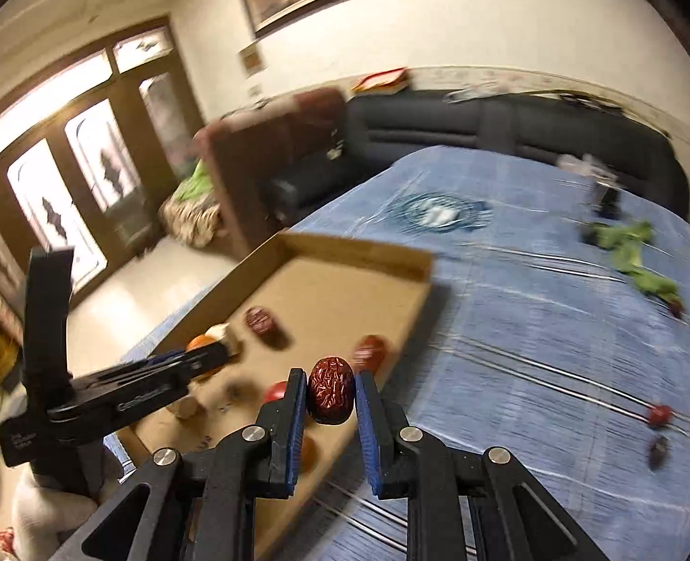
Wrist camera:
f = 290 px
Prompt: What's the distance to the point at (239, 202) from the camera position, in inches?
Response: 56.5 in

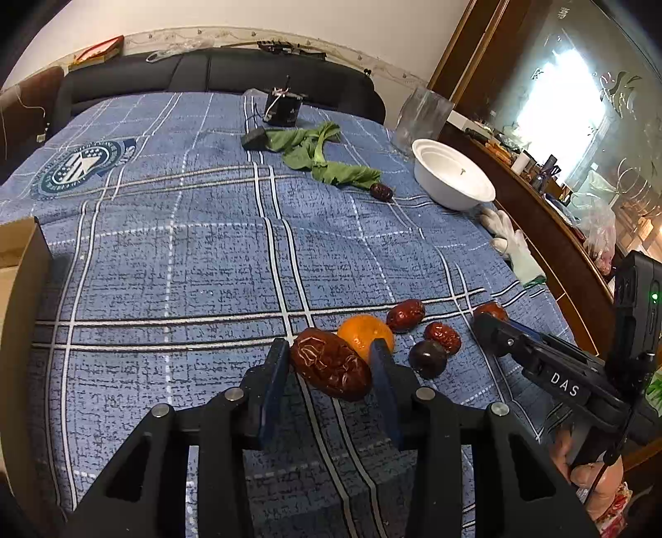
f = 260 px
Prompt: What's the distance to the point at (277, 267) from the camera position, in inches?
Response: 6.6 in

